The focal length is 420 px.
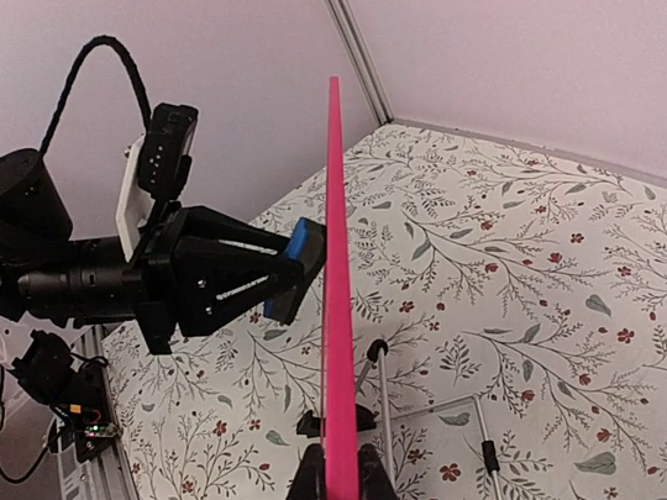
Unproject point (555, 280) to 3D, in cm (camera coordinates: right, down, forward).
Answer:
(23.0, 3.3, 39.6)

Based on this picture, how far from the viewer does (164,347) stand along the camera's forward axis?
24.6 cm

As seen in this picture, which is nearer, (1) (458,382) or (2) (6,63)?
(1) (458,382)

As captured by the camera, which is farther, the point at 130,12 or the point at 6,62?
the point at 130,12

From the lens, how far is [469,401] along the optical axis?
343mm

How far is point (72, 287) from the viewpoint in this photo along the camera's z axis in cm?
24.5

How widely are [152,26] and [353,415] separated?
0.720 m

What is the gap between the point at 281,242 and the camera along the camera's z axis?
0.285m

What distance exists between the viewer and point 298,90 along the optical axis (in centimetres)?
78.5

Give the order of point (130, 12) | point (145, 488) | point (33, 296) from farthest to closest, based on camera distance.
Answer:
point (130, 12) → point (145, 488) → point (33, 296)

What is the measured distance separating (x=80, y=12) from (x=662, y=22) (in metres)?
0.805

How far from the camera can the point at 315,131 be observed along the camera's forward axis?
837mm

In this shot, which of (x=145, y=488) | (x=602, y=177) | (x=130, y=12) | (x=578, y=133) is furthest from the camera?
(x=130, y=12)

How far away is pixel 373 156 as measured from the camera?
0.759 m

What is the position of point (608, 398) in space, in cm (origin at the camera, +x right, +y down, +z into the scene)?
(22.8, 12.4, 28.5)

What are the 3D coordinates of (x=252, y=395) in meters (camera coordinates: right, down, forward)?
(-0.091, 0.164, 0.449)

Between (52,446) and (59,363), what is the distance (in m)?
0.167

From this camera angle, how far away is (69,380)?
48.2cm

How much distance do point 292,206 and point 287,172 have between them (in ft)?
0.412

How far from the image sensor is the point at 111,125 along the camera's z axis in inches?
24.25

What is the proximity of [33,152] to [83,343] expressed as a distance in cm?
59.2

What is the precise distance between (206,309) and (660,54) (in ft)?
1.737

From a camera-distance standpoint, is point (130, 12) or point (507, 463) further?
point (130, 12)
